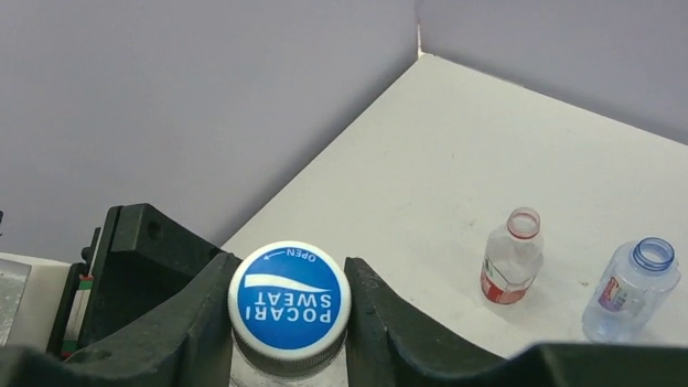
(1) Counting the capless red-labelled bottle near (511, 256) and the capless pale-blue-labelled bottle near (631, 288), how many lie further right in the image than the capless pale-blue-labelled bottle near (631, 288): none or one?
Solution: none
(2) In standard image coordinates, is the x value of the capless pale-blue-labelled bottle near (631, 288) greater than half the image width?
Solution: yes
